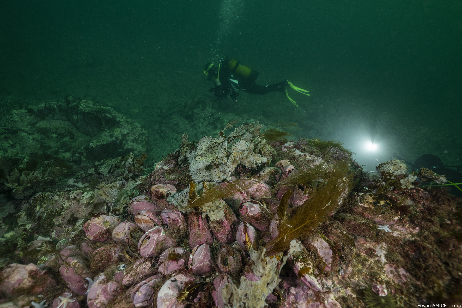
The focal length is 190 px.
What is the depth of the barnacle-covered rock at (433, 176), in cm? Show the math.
Edges: (417, 175), (446, 180)
Physical span ≈ 11.2 cm
Span in the image = √((446 - 417)² + (180 - 175)²) = 29 px
Distance from the camera = focal length × physical span / span in the image = 190 × 11.2 / 29 = 73.4 cm
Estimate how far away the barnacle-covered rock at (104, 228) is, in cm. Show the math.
Edges: (84, 224), (118, 224)
Physical span ≈ 12.9 cm
Span in the image = 118 - 84 = 34 px
Distance from the camera = focal length × physical span / span in the image = 190 × 12.9 / 34 = 72.1 cm
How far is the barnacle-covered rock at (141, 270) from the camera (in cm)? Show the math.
Edges: (122, 279), (156, 262)
Physical span ≈ 11.9 cm
Span in the image = √((156 - 122)² + (279 - 262)²) = 38 px
Distance from the camera = focal length × physical span / span in the image = 190 × 11.9 / 38 = 59.5 cm
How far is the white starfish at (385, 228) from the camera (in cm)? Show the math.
Edges: (377, 228), (389, 228)
Physical span ≈ 4.0 cm
Span in the image = 389 - 377 = 12 px
Distance from the camera = focal length × physical span / span in the image = 190 × 4.0 / 12 = 63.3 cm
